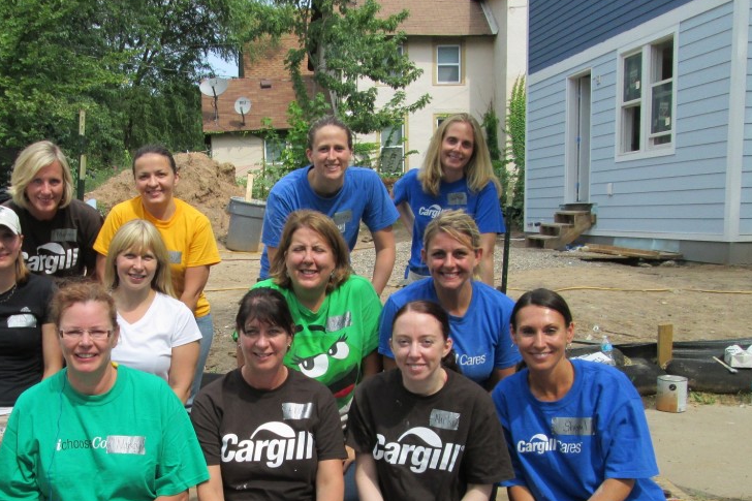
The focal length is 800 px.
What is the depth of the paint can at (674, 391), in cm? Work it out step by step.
Opposite edges: (671, 374), (671, 413)
Real size ≈ 25.4 cm
Apparent size = 413 − 374 = 39 px
Depth = focal length × real size ÷ apparent size = 800 × 25.4 ÷ 39 = 521.0 cm
